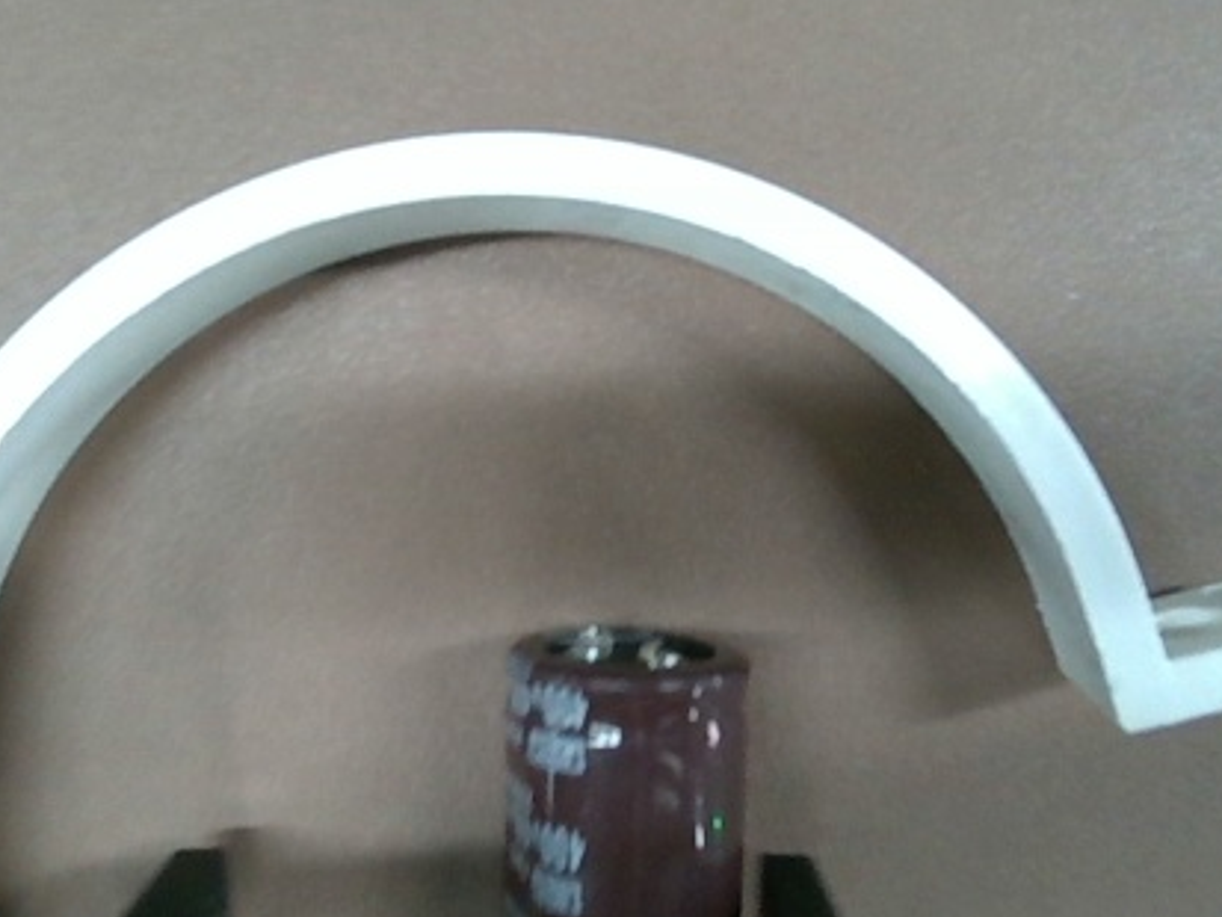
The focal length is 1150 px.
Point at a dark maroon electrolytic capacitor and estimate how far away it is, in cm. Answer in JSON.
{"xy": [622, 894], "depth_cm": 12.6}
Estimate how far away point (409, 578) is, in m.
0.154
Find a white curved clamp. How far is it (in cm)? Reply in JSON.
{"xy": [492, 199], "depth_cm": 12.9}
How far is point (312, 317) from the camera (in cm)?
15.1
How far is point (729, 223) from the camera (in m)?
0.127
